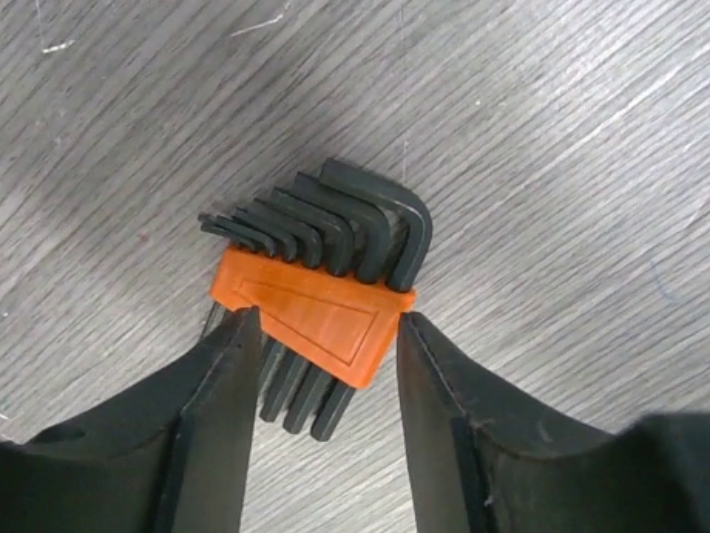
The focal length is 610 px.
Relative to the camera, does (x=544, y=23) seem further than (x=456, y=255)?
No

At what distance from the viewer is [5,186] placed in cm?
15.1

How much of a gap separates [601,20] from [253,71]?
0.080 m

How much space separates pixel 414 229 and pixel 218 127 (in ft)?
0.180

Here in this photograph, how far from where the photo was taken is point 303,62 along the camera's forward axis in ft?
0.459

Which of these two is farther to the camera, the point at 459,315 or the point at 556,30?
the point at 459,315

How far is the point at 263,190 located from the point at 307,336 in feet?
0.128

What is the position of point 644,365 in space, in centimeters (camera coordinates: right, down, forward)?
(8.2, 2.8, 17.5)

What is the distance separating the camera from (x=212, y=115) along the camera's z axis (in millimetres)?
145

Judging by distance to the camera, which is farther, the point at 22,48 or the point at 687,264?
the point at 687,264

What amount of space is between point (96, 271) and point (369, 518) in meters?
0.116

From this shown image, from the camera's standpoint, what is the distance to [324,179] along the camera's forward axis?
0.487 feet

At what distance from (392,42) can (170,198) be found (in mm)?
67

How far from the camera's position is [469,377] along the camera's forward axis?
0.109m

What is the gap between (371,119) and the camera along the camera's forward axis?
5.74 inches

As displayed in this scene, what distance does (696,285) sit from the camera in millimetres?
165

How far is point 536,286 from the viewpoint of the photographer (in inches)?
6.47

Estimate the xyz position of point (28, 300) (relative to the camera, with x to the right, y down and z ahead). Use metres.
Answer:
(-0.091, 0.009, 0.165)

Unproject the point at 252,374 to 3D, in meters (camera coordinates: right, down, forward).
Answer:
(-0.025, 0.026, 0.148)

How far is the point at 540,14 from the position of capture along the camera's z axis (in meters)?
0.136

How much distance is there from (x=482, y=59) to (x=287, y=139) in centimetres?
5.0
